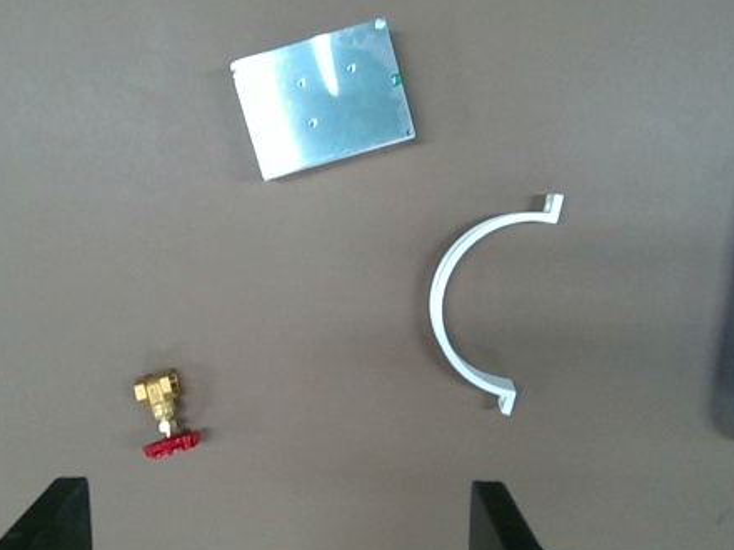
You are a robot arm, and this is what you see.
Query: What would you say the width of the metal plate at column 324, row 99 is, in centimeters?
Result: about 13.1 centimeters
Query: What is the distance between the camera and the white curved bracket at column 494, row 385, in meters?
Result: about 0.572 meters
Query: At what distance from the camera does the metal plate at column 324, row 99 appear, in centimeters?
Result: about 52.5 centimeters
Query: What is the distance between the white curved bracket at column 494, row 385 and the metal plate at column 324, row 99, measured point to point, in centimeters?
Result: about 28.9 centimeters
